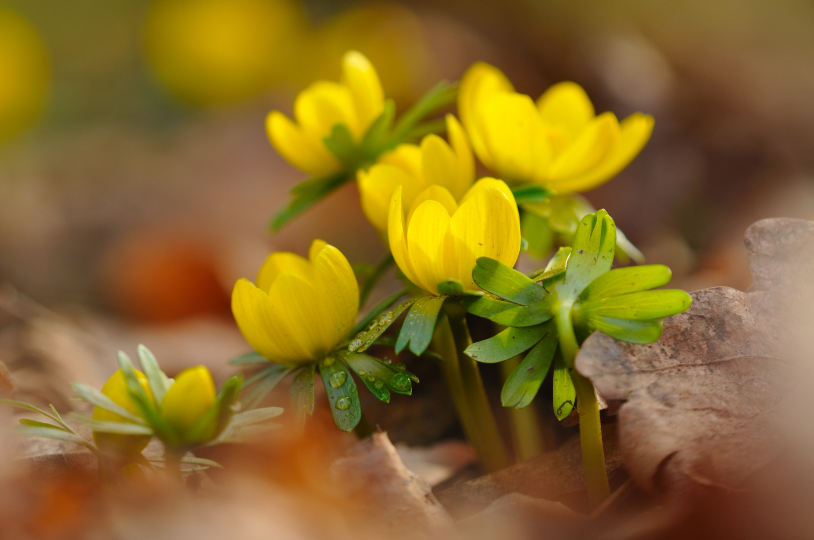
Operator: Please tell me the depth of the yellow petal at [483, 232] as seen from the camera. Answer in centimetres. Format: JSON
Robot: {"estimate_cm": 11.1}
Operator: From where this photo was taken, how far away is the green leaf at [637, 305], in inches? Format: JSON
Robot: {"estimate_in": 4.1}
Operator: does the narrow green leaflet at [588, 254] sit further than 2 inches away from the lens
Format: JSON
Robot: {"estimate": true}
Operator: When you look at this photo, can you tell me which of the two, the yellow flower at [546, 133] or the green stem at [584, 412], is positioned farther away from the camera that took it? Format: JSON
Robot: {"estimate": "yellow flower"}
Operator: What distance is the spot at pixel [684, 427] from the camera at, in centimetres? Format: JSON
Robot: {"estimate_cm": 10.0}
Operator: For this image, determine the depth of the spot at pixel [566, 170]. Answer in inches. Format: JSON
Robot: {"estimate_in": 5.6}
